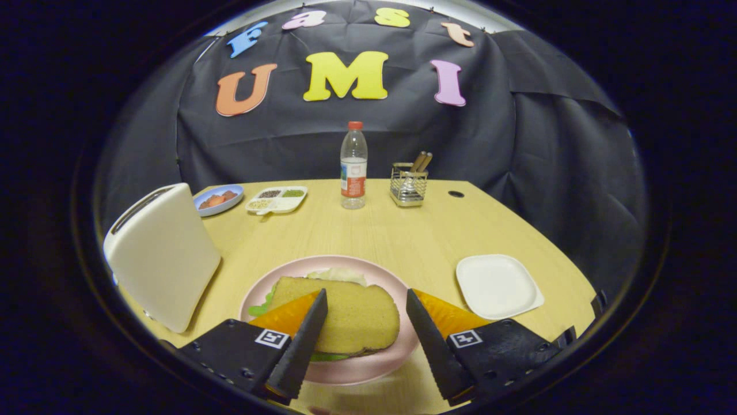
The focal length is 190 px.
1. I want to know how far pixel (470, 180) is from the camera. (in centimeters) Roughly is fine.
I'd say 85 cm.
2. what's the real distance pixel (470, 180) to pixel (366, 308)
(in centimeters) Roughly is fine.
~91 cm
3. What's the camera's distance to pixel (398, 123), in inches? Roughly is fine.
That's 28 in.
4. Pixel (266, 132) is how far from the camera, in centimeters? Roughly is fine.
That's 63 cm.
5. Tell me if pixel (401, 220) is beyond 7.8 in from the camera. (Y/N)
Y
